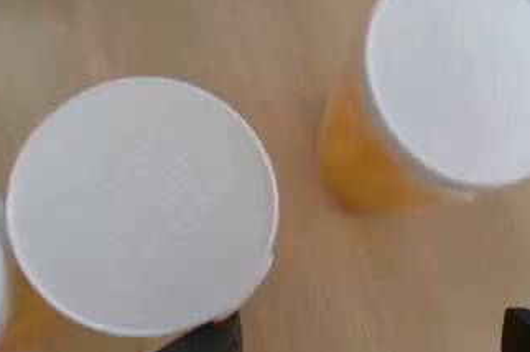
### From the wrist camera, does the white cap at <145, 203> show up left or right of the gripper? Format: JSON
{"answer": "left"}

